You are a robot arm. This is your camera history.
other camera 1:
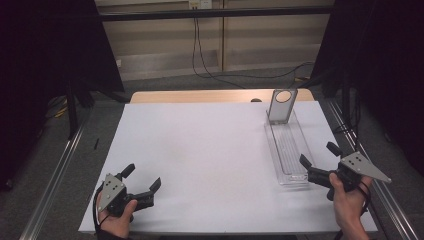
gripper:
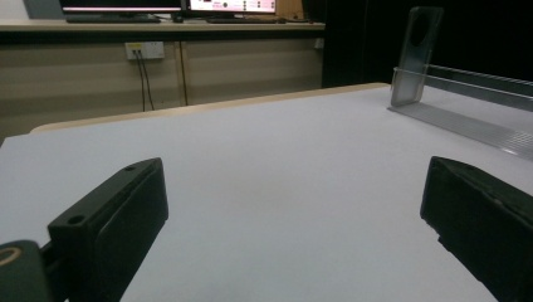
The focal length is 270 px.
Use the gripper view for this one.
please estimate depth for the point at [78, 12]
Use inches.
About 56 in.

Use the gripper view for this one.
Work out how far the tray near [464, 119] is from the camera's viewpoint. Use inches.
About 18 in.

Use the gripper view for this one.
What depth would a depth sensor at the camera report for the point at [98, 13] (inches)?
About 58 in.

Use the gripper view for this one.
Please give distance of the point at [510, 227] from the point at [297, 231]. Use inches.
About 7 in.

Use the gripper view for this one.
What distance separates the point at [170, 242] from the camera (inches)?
About 8 in.

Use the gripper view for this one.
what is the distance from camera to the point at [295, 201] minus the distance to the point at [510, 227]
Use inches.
About 8 in.

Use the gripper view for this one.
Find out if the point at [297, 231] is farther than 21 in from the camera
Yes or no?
No.

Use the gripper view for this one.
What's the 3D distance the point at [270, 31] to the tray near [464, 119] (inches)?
About 40 in.

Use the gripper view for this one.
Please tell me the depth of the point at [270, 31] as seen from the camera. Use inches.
About 50 in.

